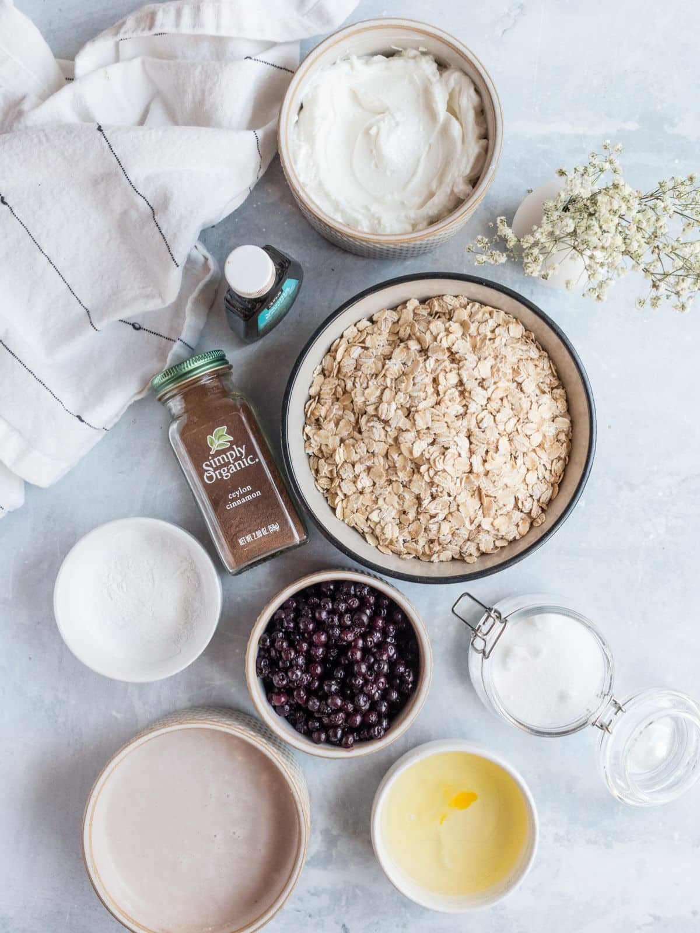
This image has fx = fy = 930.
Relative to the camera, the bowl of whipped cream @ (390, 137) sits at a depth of 452 millimeters.
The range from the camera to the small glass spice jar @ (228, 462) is 479 millimeters.
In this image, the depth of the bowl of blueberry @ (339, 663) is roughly 479 millimeters.
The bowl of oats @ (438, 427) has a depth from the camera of 448 millimeters.
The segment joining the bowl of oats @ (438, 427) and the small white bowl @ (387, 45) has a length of 193 millimeters.
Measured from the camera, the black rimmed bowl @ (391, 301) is 478 millimeters away.
